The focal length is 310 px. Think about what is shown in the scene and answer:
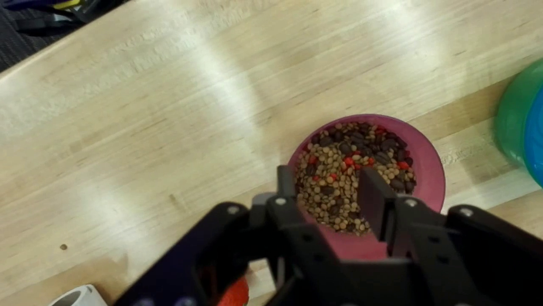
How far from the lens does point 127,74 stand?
0.257m

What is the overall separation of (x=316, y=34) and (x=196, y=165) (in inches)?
5.86

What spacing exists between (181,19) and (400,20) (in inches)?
6.69

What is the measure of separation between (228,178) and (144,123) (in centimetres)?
8.7

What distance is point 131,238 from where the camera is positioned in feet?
0.973

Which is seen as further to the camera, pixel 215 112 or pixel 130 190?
pixel 130 190

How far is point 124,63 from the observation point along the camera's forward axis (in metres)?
0.255

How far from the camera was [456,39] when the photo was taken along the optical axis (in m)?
0.242

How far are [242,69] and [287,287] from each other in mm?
199

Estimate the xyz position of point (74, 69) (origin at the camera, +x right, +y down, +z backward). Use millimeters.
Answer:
(-163, -69, -258)

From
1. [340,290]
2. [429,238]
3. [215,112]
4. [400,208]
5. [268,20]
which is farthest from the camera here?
[215,112]

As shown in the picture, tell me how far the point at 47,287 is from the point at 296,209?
32.6cm

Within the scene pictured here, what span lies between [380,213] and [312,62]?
14.9 centimetres

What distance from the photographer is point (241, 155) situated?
0.271m

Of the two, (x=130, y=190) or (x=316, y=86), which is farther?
(x=130, y=190)

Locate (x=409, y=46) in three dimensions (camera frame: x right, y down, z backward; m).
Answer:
(0.107, -0.083, -0.244)

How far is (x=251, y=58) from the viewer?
250 mm

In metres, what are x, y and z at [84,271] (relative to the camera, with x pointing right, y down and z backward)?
(-0.186, 0.117, -0.308)

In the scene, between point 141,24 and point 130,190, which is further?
point 130,190

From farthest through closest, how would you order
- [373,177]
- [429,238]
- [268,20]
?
1. [268,20]
2. [373,177]
3. [429,238]

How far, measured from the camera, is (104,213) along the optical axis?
0.952 feet

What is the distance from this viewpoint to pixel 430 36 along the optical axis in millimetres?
242

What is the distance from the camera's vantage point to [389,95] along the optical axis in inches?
10.02
